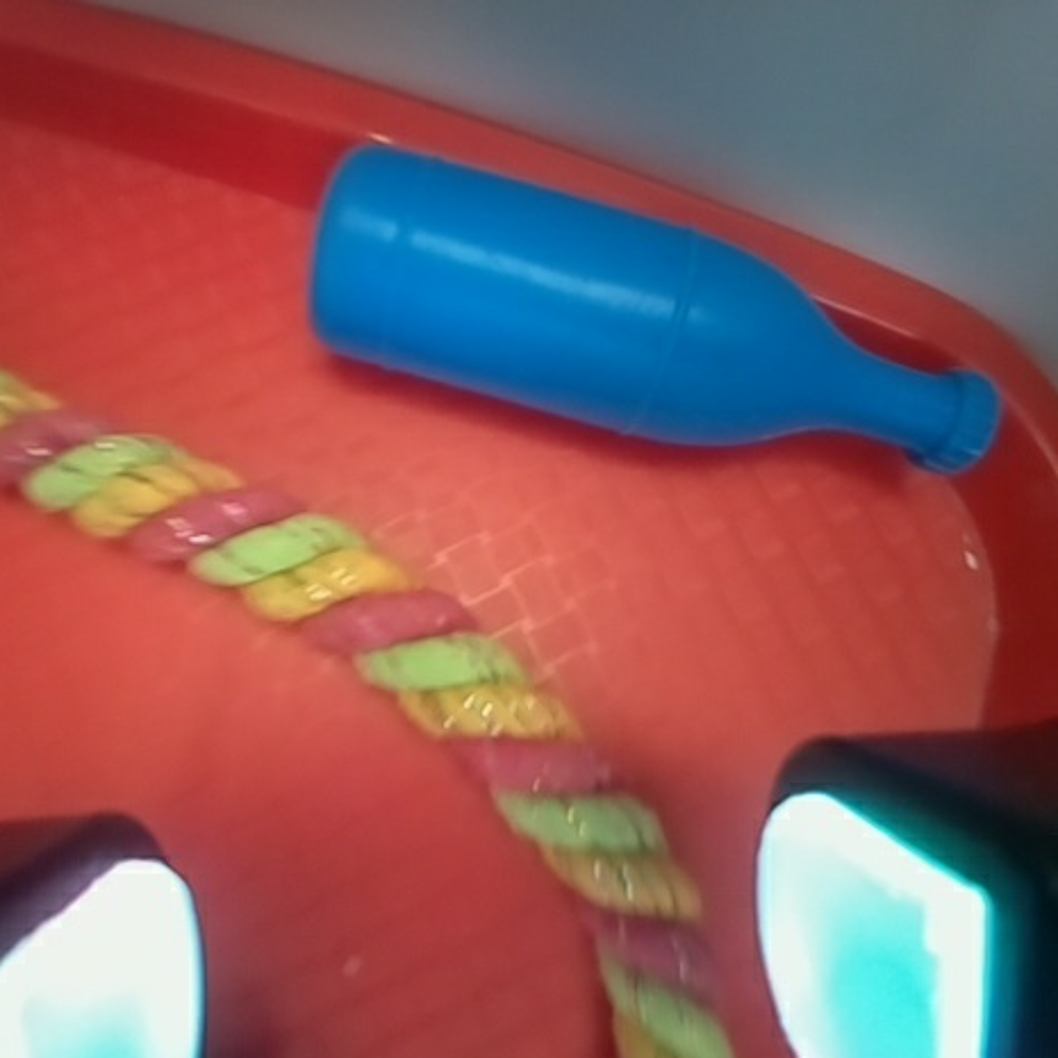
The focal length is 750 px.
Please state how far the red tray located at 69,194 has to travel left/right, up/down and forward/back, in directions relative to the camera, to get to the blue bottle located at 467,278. right by 0.07 m, down by 0.03 m and back by 0.02 m
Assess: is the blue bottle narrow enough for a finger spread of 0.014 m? nope
